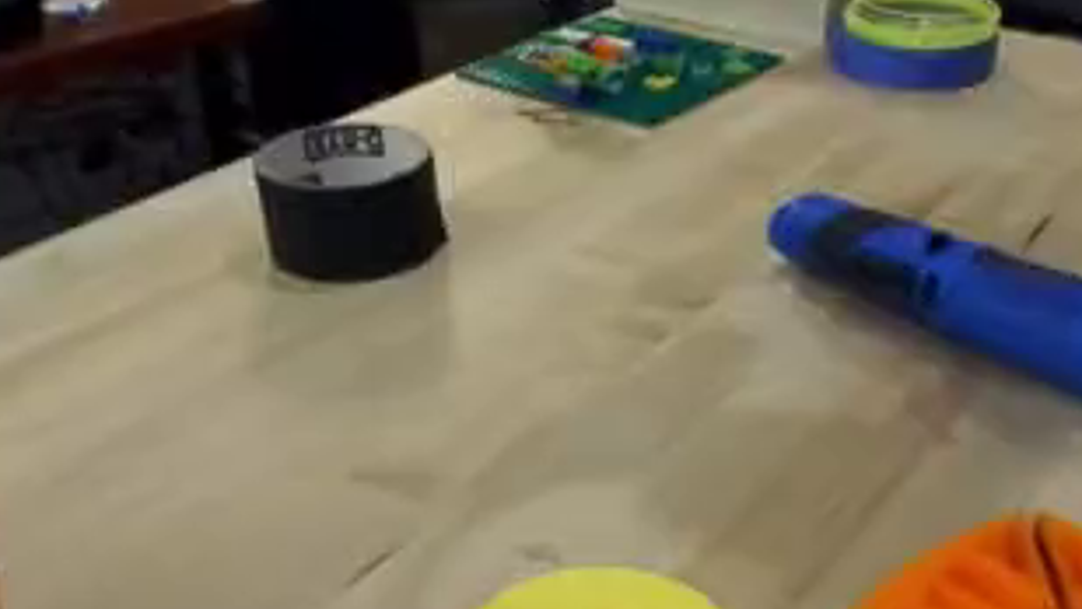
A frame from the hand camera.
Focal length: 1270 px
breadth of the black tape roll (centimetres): 8.0
